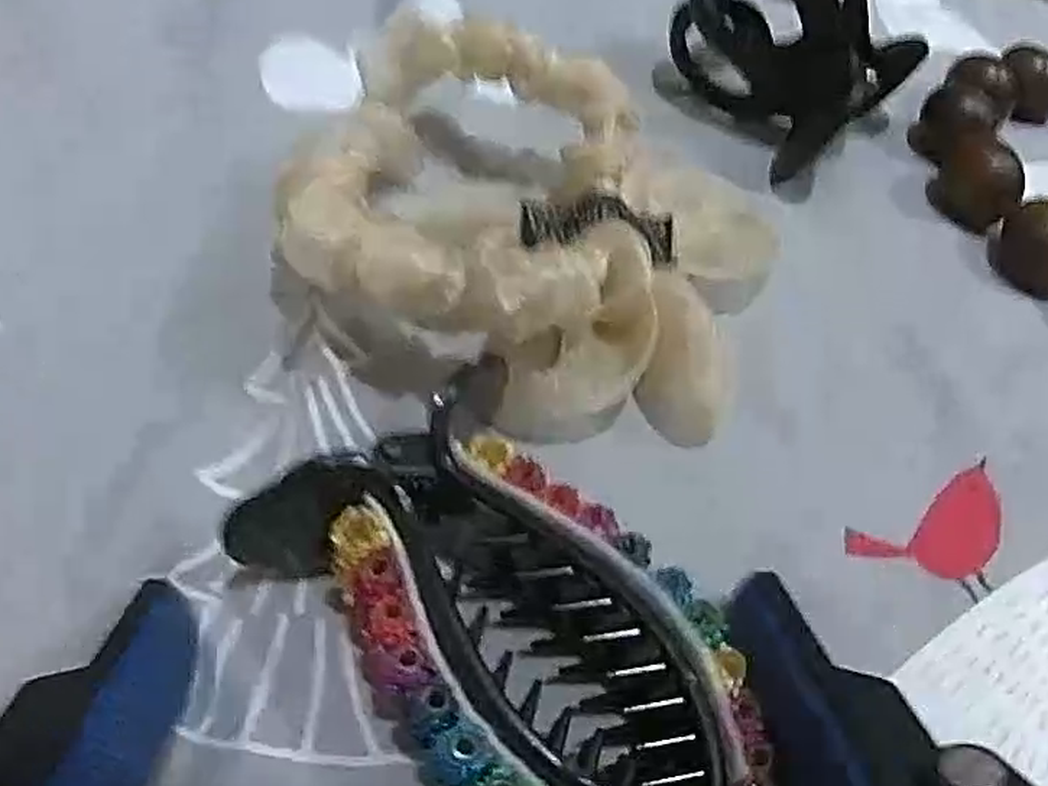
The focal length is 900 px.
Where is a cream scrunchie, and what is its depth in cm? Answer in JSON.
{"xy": [594, 328], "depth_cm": 13.5}
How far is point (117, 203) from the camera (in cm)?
17.6
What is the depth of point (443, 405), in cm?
11.7
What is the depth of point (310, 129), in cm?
18.7
